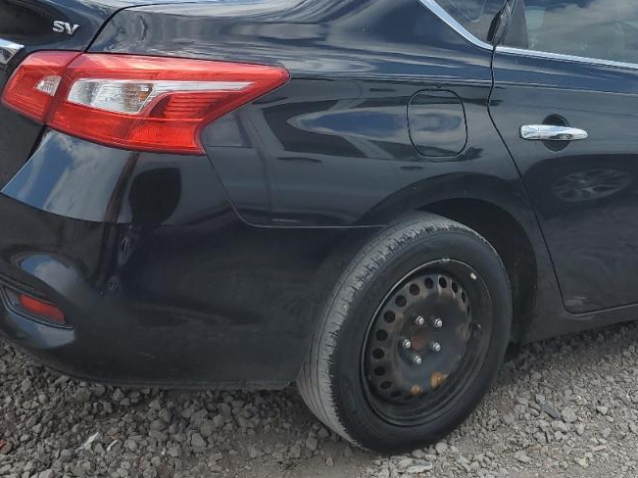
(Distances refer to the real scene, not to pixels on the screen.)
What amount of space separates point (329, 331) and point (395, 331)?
0.76ft

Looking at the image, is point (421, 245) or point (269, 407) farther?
point (269, 407)

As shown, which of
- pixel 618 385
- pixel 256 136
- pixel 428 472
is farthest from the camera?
pixel 618 385

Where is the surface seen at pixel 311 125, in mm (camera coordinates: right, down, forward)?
(-18, -272, 2281)

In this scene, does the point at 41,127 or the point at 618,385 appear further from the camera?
the point at 618,385

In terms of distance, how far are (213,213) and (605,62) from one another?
143 cm

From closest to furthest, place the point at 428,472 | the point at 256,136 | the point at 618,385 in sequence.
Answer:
the point at 256,136 < the point at 428,472 < the point at 618,385

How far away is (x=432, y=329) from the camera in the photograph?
8.78ft

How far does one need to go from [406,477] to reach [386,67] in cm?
116

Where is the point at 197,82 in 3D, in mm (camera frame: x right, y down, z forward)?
(-270, -353, 2162)

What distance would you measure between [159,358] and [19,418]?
75 centimetres

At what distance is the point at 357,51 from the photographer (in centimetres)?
239

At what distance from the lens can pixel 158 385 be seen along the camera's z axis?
7.83ft

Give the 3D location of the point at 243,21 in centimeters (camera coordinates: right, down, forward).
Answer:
(-18, -52, 229)

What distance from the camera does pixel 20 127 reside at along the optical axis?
2.30 metres

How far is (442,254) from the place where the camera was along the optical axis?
8.39 feet

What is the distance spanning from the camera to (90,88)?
2.16 meters

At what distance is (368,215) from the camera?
7.87ft

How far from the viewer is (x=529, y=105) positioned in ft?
8.74

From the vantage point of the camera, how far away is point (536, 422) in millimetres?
3056

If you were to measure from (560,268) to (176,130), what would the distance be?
131cm

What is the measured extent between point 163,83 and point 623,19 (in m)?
1.64

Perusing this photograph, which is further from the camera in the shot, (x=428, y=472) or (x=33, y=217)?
(x=428, y=472)
